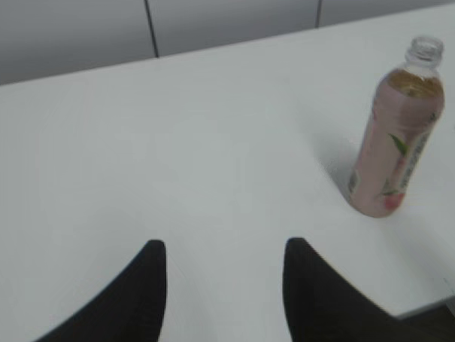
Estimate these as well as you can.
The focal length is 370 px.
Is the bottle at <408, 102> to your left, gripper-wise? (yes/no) No
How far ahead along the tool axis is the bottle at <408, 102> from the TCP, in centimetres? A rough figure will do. 23 cm
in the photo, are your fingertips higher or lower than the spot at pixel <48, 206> Lower
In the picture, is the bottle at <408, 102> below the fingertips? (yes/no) No
